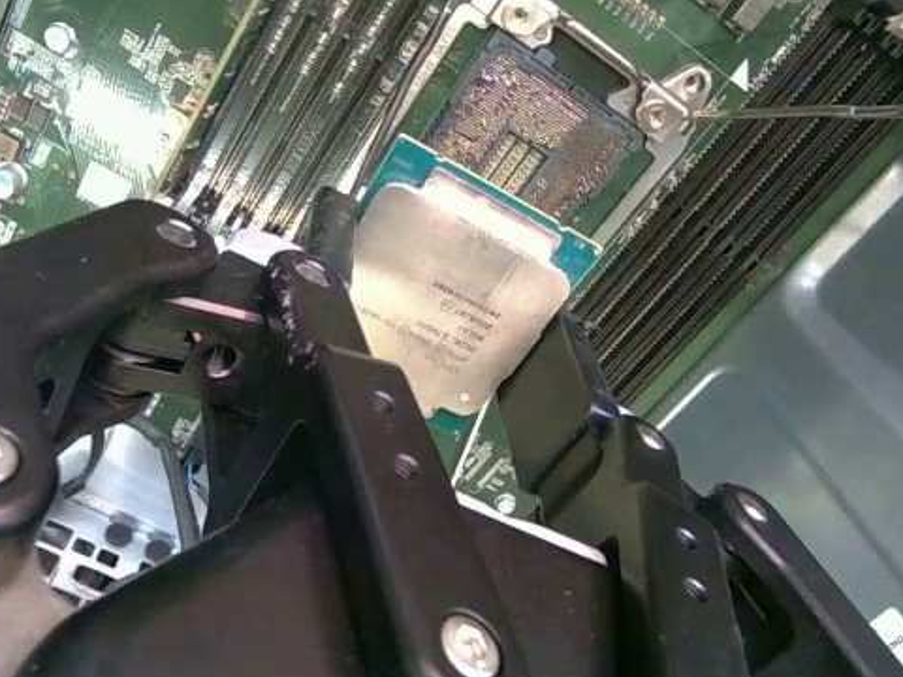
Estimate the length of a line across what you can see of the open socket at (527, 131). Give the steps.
True size ≈ 5.4 cm
Opposite edges: (457, 83), (610, 189)
Size in the image = √((610 - 457)² + (189 - 83)²) = 186 px
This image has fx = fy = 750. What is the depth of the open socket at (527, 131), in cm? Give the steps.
Depth = focal length × true size / size in the image = 750 × 5.4 / 186 = 21.8 cm
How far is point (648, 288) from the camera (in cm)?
22.9
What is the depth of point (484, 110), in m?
0.204
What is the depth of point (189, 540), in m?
0.224
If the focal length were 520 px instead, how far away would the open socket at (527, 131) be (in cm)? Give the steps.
Depth = focal length × true size / size in the image = 520 × 5.4 / 186 = 15.1 cm
